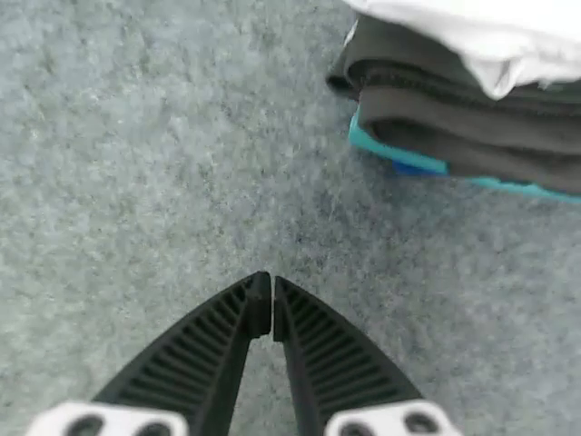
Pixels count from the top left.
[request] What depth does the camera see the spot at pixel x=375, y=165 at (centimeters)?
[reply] Approximately 18 cm.
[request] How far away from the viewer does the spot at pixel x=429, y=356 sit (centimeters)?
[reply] Approximately 16 cm.
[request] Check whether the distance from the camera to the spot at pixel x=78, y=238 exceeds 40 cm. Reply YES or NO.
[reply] NO.
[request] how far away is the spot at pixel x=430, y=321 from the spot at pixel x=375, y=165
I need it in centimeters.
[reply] Approximately 7 cm.
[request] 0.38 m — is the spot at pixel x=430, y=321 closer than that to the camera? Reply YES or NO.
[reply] YES.
